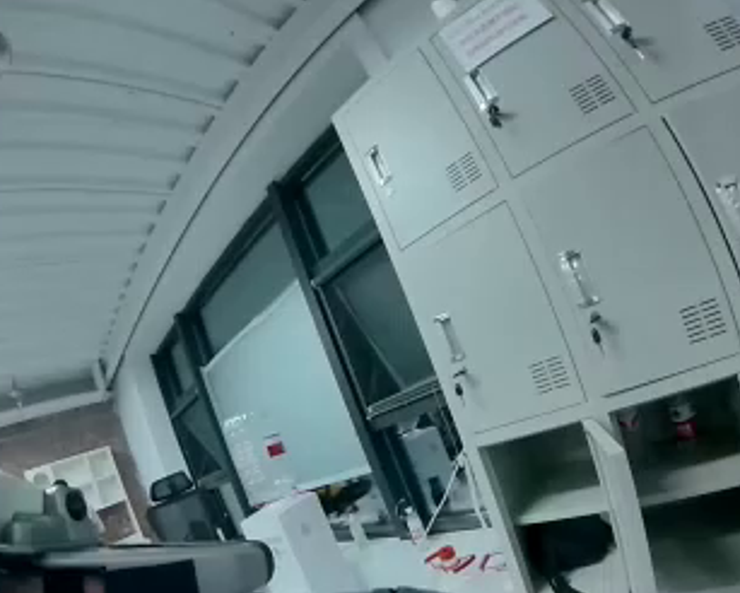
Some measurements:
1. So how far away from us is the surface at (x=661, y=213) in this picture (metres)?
around 0.535 m
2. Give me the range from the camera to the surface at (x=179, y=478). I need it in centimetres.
around 240.1 cm
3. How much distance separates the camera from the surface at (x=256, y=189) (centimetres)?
around 236.8 cm
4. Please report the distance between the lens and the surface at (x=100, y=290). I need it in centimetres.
around 290.3 cm
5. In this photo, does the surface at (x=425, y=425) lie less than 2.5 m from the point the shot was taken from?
yes
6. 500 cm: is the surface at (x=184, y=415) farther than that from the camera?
no
